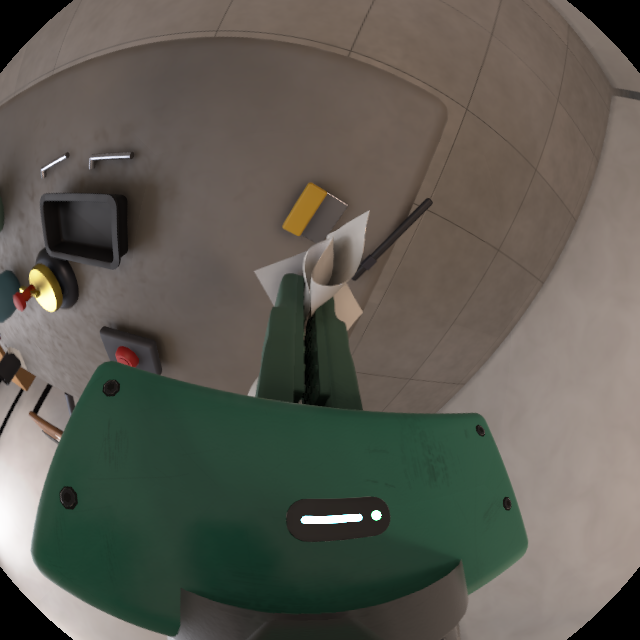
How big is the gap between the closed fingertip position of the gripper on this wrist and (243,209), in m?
0.176

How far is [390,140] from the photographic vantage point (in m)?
0.215

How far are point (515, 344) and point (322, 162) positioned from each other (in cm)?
193.4

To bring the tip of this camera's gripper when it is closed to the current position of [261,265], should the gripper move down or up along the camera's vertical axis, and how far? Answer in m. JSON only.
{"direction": "up", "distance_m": 0.046}

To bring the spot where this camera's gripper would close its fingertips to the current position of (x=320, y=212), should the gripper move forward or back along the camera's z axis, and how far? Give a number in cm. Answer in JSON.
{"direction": "forward", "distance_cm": 12.0}

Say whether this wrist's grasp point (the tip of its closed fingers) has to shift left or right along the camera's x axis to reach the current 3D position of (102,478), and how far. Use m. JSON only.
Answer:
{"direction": "left", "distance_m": 0.026}

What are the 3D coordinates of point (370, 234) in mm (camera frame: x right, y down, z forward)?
(63, -107, 288)

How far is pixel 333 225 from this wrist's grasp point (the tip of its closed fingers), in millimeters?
159

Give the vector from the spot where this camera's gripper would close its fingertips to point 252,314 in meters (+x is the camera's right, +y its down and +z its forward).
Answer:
(-0.091, 0.017, 0.210)

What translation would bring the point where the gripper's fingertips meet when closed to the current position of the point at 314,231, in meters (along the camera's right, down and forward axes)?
(0.004, -0.081, 0.134)

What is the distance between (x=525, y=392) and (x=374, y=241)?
5.862 ft

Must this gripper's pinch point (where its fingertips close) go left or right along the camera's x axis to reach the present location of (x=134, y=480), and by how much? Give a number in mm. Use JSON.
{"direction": "left", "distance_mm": 20}

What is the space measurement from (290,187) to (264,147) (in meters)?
0.057

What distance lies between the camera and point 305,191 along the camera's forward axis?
23.7 centimetres

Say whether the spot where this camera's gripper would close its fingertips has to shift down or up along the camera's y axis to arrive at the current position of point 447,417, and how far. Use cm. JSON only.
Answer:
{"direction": "down", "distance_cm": 5.2}

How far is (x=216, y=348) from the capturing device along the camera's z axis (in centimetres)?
39.3

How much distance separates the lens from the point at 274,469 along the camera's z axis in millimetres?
36

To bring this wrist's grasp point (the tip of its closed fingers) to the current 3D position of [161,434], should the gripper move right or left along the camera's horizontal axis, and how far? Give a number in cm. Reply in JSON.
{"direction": "left", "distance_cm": 1.8}

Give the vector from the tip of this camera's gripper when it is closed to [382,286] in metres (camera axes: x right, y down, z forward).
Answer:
(0.328, -0.146, 1.060)

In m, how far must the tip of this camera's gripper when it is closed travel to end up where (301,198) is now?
0.145
